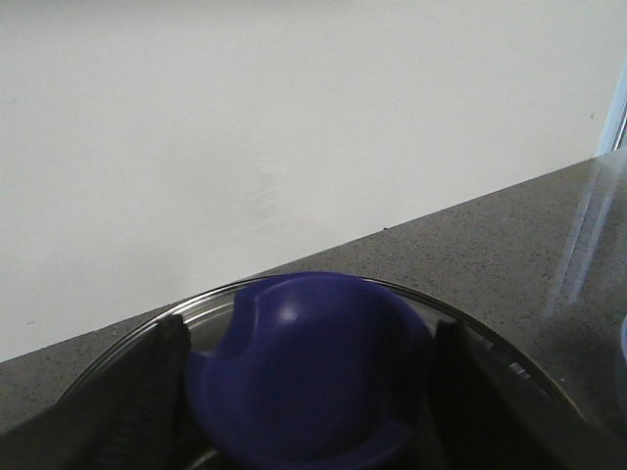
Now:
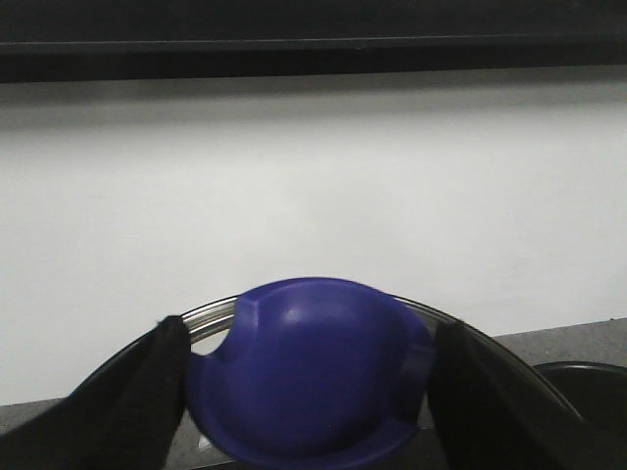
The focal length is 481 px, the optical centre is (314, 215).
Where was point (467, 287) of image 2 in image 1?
[207, 220]
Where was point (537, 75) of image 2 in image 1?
out of view
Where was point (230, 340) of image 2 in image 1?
moved
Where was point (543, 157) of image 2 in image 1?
[256, 39]
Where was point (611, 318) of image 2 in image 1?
[385, 228]
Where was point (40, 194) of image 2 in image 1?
out of view
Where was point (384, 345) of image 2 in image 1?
moved
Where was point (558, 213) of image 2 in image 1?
[296, 114]
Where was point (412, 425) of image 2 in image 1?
on the gripper
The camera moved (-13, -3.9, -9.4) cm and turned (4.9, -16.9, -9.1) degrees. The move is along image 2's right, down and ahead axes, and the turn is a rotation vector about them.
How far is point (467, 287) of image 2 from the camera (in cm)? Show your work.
Same point in image 1: (207, 220)
Lens distortion: small
With the camera's turn undone = (207, 220) rotated by (-4.9, 16.9, 9.1) degrees = (347, 255)
Parallax in x = 347 − 467 = -120 px
Pixels from centre = 347 − 314 = 33 px
Depth = (focal length × move right − pixels from centre × move ahead) / parallax = (481 × (-13) − 33 × (-9.4)) / (-120) = (-6253 − (-310.2)) / (-120) = -5942.8 / (-120) = 49.5 cm
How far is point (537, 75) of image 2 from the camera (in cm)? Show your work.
Same point in image 1: out of view, so can't triangulate
Depth by eye ≈ 41.2 cm
